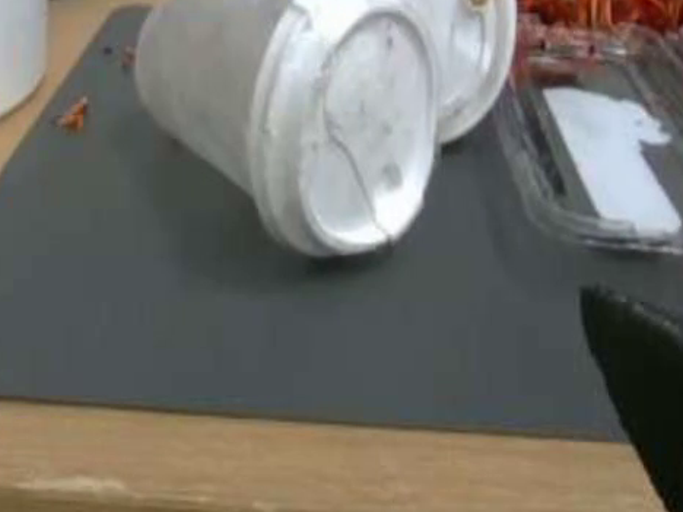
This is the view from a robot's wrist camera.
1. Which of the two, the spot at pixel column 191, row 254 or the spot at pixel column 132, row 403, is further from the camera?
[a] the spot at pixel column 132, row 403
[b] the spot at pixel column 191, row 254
b
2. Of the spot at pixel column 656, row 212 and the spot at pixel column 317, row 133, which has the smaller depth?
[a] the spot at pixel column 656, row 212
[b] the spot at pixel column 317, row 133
b
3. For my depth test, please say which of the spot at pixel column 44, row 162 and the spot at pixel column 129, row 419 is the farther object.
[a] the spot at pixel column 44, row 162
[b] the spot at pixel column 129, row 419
a
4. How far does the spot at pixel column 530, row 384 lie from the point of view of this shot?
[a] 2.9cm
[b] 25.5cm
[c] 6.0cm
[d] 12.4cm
b
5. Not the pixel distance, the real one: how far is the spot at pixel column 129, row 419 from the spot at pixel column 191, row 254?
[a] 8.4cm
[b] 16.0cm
a
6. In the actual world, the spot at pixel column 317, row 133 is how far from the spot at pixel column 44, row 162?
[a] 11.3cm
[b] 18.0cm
b
